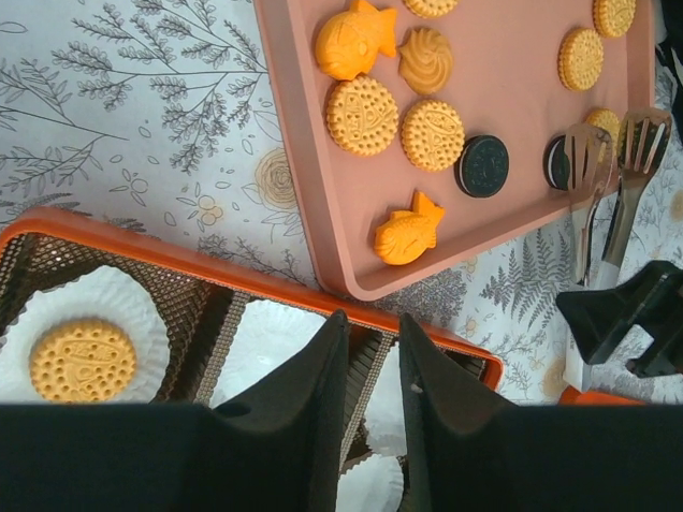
Suppose the pink tray at (513, 103) gets bumped rightward in the photo. Does that move it toward the centre?
(a) no
(b) yes
a

Swinging the camera right or left: which one points it more away from the pink tray at (513, 103)?
(a) left
(b) right
a

